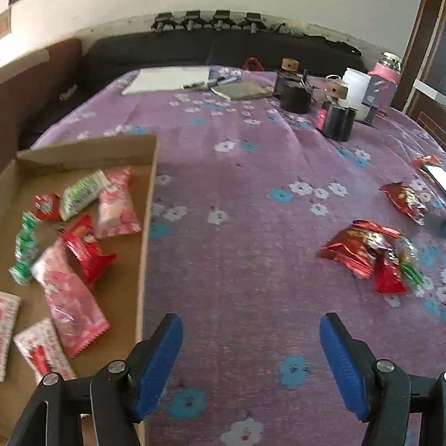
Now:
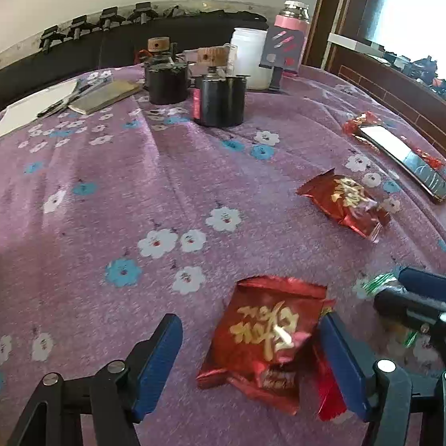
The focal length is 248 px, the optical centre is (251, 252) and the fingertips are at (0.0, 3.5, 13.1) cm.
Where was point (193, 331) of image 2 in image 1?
[322, 232]
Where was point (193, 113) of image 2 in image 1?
[317, 125]
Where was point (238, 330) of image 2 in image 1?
[351, 232]
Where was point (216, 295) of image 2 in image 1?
[334, 220]
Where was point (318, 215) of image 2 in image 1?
[389, 204]
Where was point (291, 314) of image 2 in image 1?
[378, 235]
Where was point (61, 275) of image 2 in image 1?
[238, 185]
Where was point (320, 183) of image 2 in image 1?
[392, 186]
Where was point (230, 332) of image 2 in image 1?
[346, 232]
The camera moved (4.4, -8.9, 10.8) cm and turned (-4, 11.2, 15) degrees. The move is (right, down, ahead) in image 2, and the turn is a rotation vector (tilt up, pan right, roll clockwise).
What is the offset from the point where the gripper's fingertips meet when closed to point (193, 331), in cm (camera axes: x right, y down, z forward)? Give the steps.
Same point in image 1: (322, 232)
Lens distortion: small
With the camera's turn undone = (322, 232) rotated by (4, -11.2, -15) degrees = (263, 204)
Disparity in y = 204 - 331 = -127 px
Pixels from centre = 204 - 252 = -48 px
Depth = (focal length * move down - pixels from centre * move ahead) / disparity = (248 * (-8.9) - (-48) * 10.8) / (-127) = (-2207.2 - (-518.4)) / (-127) = -1688.8 / (-127) = 13.3 cm
Right of the camera ~ -3.3 cm
Down from the camera ~ 4.5 cm
From the fingertips = (right, down, depth) - fingertips = (-3.3, 4.5, 13.3) - (0.0, 3.5, 13.1) = (-3.3, 1.0, 0.2) cm
If I closed now, would that point be between the fingertips? maybe
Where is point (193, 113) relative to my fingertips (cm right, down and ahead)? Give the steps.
Same point in image 1: (317, 125)
Lens distortion: too large to triangulate
Depth by eye ~ 24.0 cm
Right of the camera ~ -6.4 cm
Down from the camera ~ -15.5 cm
From the fingertips = (right, down, depth) - fingertips = (-6.4, -15.5, 24.0) - (0.0, 3.5, 13.1) = (-6.4, -19.0, 10.9) cm
If I closed now, would that point be between the fingertips? no
